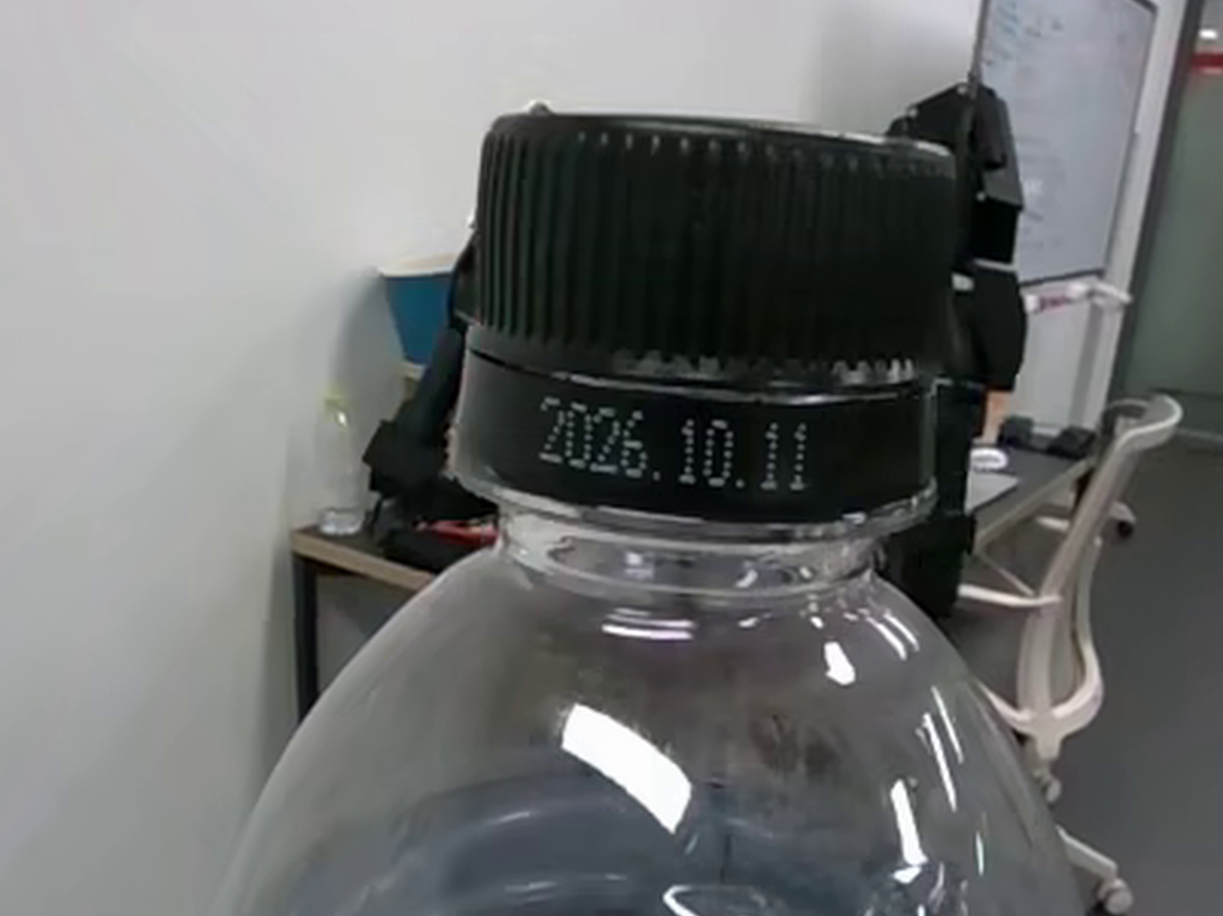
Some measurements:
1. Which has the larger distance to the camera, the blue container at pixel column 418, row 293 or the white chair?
The white chair.
